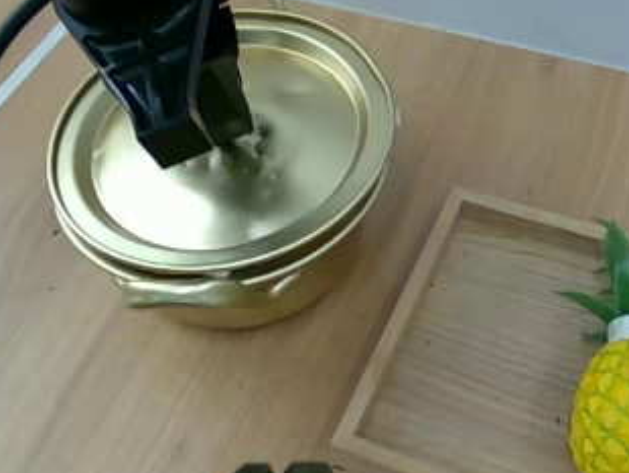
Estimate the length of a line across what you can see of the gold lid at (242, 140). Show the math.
Actual span ~ 16.8 cm
Edge pixels: (65, 223), (380, 77)
Span in the image = sqrt((380 - 65)**2 + (223 - 77)**2) = 347 px
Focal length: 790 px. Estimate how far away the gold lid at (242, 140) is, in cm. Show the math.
Depth = focal length * actual span / span in the image = 790 * 16.8 / 347 = 38.2 cm
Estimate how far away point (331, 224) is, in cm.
34.8
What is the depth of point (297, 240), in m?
0.344
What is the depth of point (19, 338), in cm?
41.2
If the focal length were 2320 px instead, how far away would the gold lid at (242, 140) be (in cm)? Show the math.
Depth = focal length * actual span / span in the image = 2320 * 16.8 / 347 = 112.3 cm
